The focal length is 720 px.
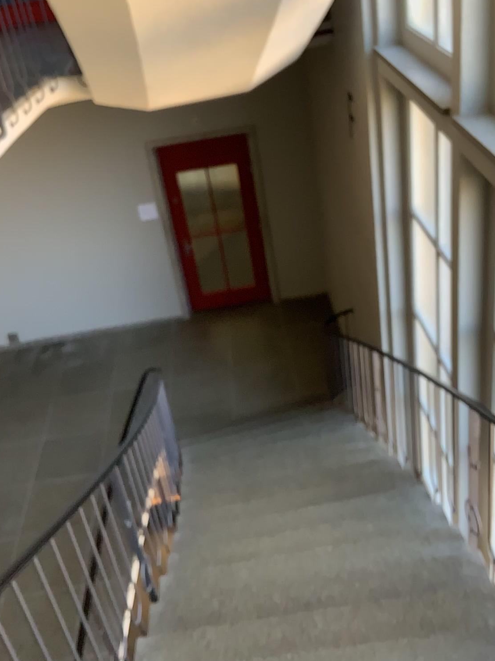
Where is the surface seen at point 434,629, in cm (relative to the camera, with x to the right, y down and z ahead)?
(76, 120, 295)

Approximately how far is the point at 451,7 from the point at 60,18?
74.6 inches

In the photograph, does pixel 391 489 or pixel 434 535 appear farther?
pixel 391 489

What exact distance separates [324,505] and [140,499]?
146cm

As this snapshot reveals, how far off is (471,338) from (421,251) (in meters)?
1.10

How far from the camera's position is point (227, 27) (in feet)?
12.3

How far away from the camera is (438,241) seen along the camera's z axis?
4.46 metres

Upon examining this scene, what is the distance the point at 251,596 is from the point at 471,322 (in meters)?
1.83

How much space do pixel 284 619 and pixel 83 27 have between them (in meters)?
3.00

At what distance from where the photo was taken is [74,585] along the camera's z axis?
2.57 m

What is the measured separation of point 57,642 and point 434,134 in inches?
134

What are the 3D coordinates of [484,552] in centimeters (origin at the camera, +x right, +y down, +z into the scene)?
(118, 110, 361)

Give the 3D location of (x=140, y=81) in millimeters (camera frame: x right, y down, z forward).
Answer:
(-683, -1594, 4539)

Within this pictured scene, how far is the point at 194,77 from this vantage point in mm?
4663

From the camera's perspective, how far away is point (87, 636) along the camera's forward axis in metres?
2.65

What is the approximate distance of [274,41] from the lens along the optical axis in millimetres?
4287

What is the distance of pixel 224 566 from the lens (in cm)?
390

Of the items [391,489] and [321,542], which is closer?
[321,542]

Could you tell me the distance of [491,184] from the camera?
3186 mm

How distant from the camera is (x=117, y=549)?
126 inches
